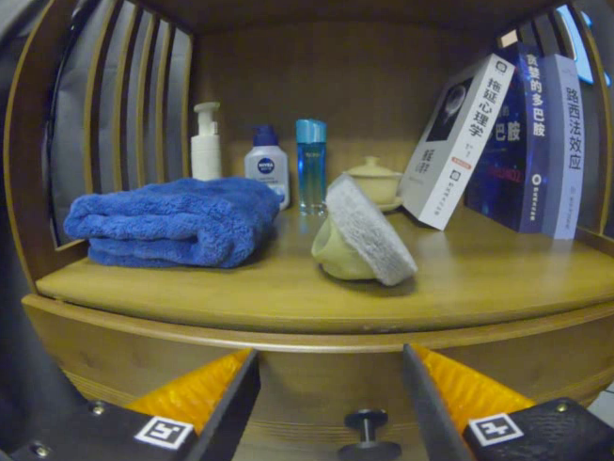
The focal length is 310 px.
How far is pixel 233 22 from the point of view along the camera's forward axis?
1.317ft

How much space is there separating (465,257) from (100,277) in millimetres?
301

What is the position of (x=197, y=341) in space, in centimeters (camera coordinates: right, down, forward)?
(-5.9, 6.7, 14.7)

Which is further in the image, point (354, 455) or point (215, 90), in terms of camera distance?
point (215, 90)

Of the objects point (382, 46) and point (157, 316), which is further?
point (382, 46)

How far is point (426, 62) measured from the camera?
424 millimetres

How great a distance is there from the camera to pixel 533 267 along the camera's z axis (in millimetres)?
195

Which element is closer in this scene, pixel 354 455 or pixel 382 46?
pixel 354 455

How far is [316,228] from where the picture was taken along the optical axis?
0.343 metres

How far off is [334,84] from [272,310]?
1.469 ft

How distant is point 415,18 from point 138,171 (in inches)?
19.74

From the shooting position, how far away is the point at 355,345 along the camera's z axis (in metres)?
0.140

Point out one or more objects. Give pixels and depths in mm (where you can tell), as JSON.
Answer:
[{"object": "folded plush blue towel", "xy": [173, 221], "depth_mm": 210}, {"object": "smooth wooden bench", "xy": [479, 282], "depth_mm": 181}, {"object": "dark round drawer knob", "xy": [368, 435]}]

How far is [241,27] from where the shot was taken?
43.0 centimetres

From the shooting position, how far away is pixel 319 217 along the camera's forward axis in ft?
1.304

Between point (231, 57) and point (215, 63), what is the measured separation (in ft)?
0.104

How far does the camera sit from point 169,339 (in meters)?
0.149

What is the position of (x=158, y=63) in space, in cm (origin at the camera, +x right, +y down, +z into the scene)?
(-22.1, -27.5, 34.5)
